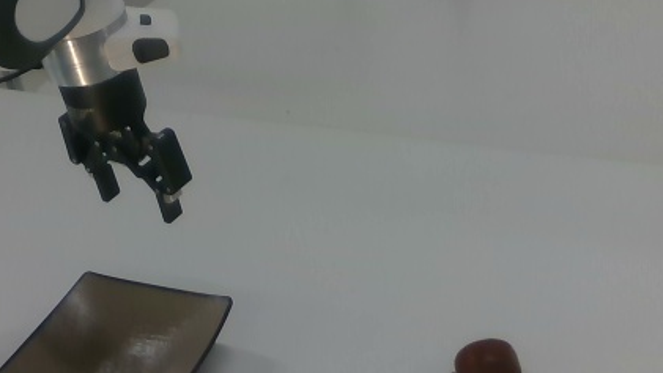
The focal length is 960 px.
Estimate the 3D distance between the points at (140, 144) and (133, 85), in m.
0.056
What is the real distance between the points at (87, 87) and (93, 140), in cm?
6.7
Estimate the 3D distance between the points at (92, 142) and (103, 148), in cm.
1.5
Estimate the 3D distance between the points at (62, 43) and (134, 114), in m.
0.102
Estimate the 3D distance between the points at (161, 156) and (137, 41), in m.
0.111
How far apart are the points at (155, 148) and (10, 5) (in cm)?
21.0
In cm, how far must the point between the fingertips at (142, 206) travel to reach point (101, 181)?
5.1
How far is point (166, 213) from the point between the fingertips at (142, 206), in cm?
5.2
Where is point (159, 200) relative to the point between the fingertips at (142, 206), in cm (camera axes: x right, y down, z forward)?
2.3, -0.8, -5.0
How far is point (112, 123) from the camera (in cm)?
88.8
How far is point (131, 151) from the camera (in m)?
0.917
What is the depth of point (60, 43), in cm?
83.3
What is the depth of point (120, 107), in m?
0.884
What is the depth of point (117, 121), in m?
0.889
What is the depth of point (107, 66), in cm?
85.4
